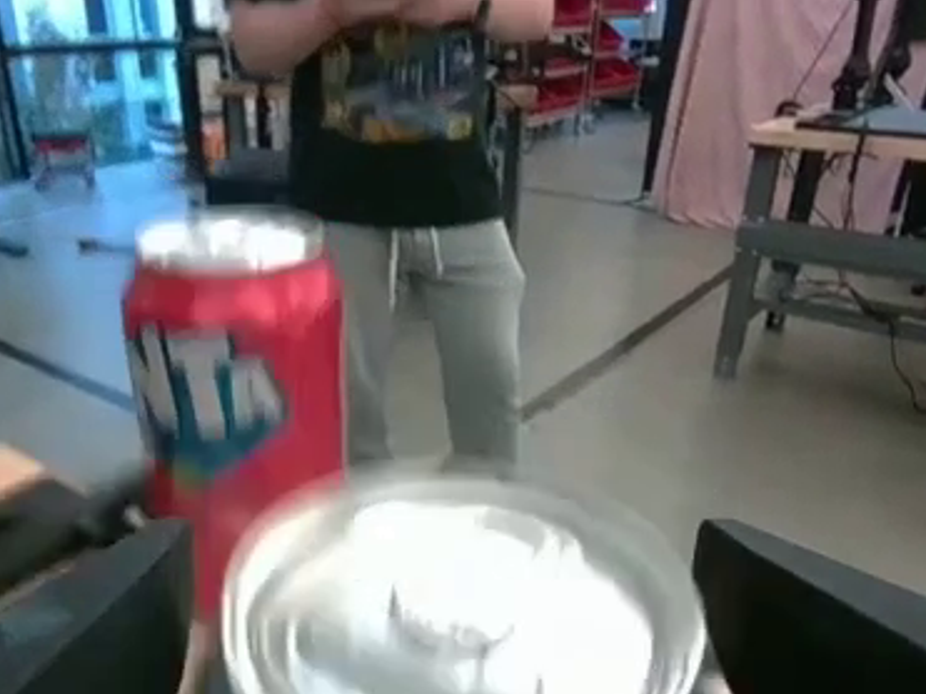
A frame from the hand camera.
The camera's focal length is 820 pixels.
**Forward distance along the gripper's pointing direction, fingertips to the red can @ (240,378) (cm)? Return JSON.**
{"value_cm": 11.7}

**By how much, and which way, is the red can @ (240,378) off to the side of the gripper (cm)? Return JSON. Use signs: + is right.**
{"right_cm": -5.1}

